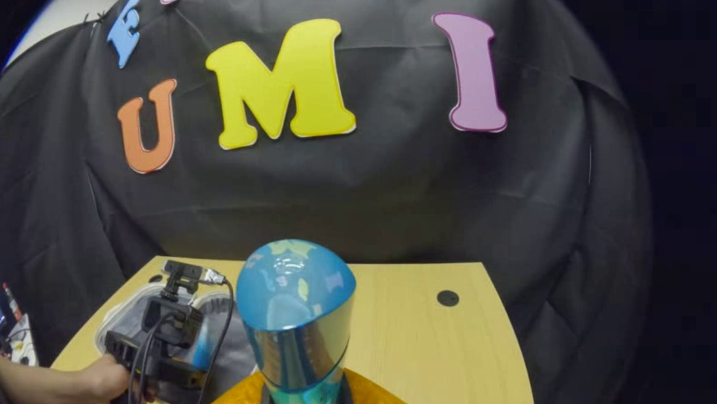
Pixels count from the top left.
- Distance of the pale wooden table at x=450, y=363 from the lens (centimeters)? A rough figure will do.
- 42 cm
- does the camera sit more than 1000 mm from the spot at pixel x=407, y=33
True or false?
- false
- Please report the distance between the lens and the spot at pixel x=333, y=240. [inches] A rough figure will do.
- 30 in
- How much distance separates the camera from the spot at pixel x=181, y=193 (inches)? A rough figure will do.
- 32 in
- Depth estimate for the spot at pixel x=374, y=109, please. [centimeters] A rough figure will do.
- 62 cm
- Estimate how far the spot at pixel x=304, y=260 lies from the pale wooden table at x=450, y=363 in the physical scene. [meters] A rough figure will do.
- 0.50 m
